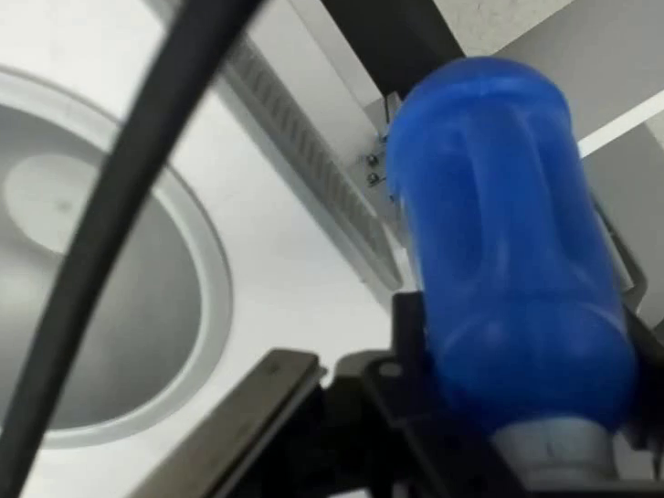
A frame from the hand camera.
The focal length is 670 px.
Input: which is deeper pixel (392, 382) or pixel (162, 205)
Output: pixel (162, 205)
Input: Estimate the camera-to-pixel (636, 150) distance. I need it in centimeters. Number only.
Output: 45.8
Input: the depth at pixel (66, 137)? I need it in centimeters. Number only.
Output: 22.1
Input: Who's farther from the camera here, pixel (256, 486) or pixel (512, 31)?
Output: pixel (512, 31)
